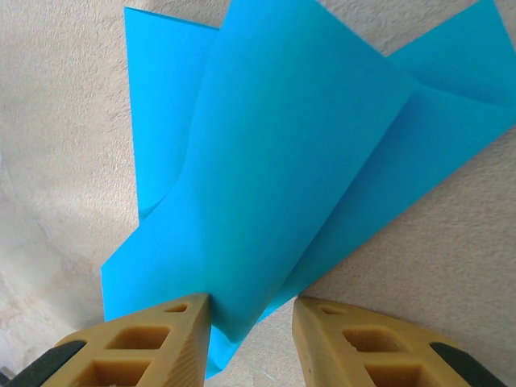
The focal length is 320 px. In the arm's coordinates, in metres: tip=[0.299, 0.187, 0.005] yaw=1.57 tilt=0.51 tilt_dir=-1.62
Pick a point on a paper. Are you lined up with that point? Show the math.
Paper: at (285, 140)
Going straight down, the gripper lands at: (258, 306)
Error right in the image ~ 0.011 m
Error up in the image ~ 0.054 m
Image right, in the arm's axes = (cos(yaw), sin(yaw)) = (cos(1.57), sin(1.57)) = (0.001, 1.000)
Image up, in the arm's axes = (-sin(yaw), cos(yaw)) = (-1.000, 0.001)
Move = error right * image right + error up * image up = 0.011 * (0.001, 1.000) + 0.054 * (-1.000, 0.001) = (-0.054, 0.011) m
New position = tip + move = (0.299, 0.187) + (-0.054, 0.011) = (0.245, 0.198) m
Length of the move = sqrt((-0.054)**2 + 0.011**2) = 0.055 m
Lined up (within 0.02 m)? 0.055 >= 0.02, so no
